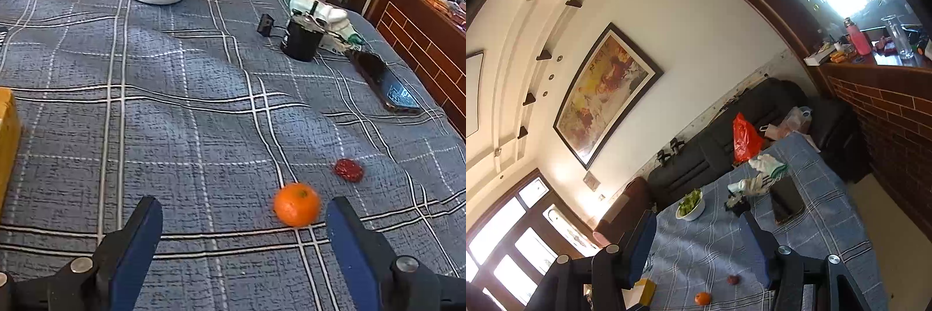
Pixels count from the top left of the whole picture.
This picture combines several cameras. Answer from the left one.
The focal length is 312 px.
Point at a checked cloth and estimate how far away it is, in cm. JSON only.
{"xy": [196, 93], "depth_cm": 33.7}
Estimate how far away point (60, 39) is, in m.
0.333
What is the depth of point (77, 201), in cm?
20.7
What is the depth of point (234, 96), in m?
0.343
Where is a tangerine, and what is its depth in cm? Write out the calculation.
Location: (295, 203)
Opposite edges: (274, 212), (319, 197)
Apparent size = √((319 − 274)² + (212 − 197)²) = 47 px
Actual size ≈ 3.9 cm
Depth = focal length × actual size / apparent size = 312 × 3.9 / 47 = 25.9 cm
